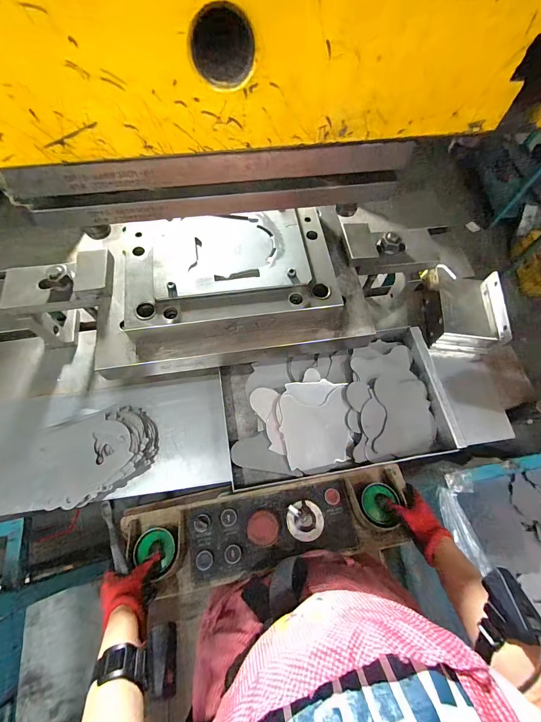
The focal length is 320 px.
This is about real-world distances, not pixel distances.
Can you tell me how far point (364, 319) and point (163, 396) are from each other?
403 mm

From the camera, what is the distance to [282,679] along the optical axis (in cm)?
22.7

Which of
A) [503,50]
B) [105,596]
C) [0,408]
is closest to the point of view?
[503,50]

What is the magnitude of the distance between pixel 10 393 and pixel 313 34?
73.1cm

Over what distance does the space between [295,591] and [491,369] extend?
0.59 metres

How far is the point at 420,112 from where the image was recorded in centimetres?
15.3

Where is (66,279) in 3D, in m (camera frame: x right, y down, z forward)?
(-0.332, -0.133, 0.524)

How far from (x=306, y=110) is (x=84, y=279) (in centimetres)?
49.8

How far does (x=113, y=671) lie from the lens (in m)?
0.38

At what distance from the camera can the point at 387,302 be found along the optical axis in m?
0.72

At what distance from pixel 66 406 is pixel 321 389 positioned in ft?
1.54

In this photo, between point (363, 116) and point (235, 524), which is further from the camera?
point (235, 524)

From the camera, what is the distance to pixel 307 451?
0.55 meters

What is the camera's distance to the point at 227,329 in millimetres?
497

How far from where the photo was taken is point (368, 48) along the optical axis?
127 mm

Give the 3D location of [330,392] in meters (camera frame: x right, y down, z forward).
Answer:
(0.104, 0.055, 0.555)

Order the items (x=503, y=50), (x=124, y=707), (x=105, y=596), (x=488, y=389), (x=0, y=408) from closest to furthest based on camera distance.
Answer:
(x=503, y=50)
(x=124, y=707)
(x=105, y=596)
(x=0, y=408)
(x=488, y=389)

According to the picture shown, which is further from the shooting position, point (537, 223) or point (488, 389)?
point (537, 223)

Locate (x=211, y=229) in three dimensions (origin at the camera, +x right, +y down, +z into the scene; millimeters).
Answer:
(-96, -215, 527)

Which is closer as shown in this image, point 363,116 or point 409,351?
point 363,116

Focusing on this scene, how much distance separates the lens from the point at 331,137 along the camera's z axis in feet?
0.52

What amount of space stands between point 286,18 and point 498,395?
766mm

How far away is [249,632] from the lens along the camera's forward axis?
0.40 m
